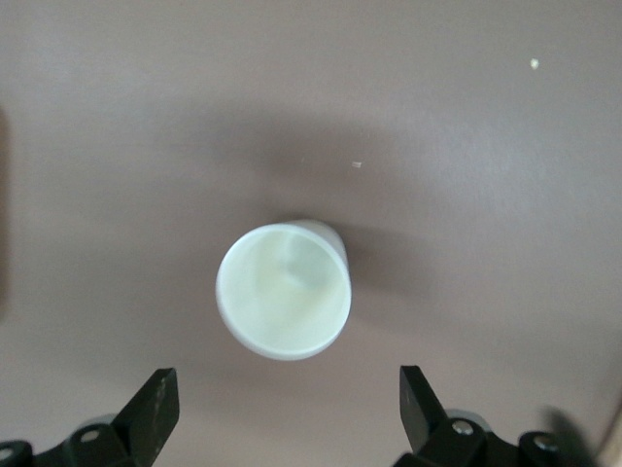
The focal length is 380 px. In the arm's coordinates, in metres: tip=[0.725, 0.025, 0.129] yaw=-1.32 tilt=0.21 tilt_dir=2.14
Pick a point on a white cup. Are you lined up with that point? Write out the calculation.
White cup: pixel (284, 289)
Where the gripper would land: (329, 283)
Gap right in the image ≈ -0.033 m
Gap up in the image ≈ -0.004 m
Image right, in the arm's axes = (cos(yaw), sin(yaw)) = (cos(-1.32), sin(-1.32)) = (0.248, -0.969)
Image up, in the arm's axes = (-sin(yaw), cos(yaw)) = (0.969, 0.248)
Move = gap right × image right + gap up × image up = -0.033 × (0.248, -0.969) + (-0.004) × (0.969, 0.248) = (-0.012, 0.031) m
Target = tip + move = (0.725, 0.025) + (-0.012, 0.031) = (0.713, 0.056) m
Length of the move = √((-0.012)² + 0.031²) = 0.033 m
Lined up (within 0.02 m)? 0.033 ≥ 0.02, so no
